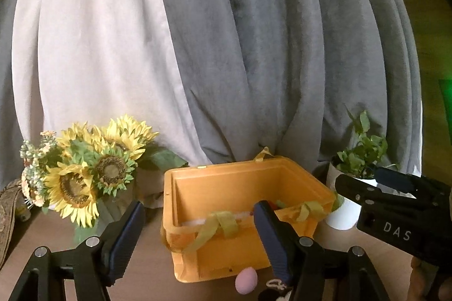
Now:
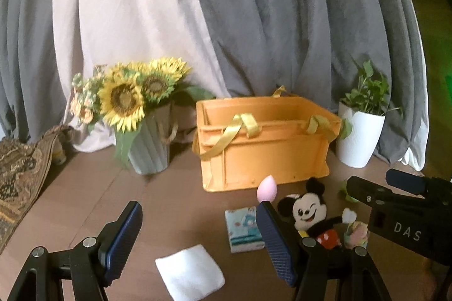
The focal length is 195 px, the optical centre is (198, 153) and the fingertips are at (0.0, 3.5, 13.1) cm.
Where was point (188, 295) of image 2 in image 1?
out of view
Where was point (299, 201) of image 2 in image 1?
[282, 300]
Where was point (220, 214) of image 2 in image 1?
out of view
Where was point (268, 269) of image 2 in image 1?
out of view
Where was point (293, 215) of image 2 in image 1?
out of view
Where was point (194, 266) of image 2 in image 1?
out of view
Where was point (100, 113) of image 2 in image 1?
[50, 202]
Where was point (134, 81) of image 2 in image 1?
[82, 170]
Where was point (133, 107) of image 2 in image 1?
[86, 200]
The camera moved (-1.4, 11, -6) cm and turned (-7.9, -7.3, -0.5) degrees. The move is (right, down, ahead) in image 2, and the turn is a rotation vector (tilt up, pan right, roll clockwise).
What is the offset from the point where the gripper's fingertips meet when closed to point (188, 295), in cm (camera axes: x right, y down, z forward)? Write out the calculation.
Same point in image 1: out of view, so can't triangulate
Estimated depth ≈ 20.3 cm
Right of the camera ≈ -1.3 cm
Down from the camera ≈ 18.4 cm
From the fingertips = (right, down, depth) - fingertips = (-1.3, 18.4, 20.3) - (0.0, 3.5, 13.1) = (-1.3, 14.9, 7.2) cm
Is that point where the fingertips would close? no
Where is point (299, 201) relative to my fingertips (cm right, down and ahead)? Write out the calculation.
Same point in image 1: (282, 300)
Lens distortion: too large to triangulate
Estimated depth ≈ 27.3 cm
Right of the camera ≈ 16.0 cm
Down from the camera ≈ 7.7 cm
From the fingertips = (right, down, depth) - fingertips = (16.0, 7.7, 27.3) - (0.0, 3.5, 13.1) = (16.0, 4.2, 14.2) cm
Is that point where the fingertips would close? no
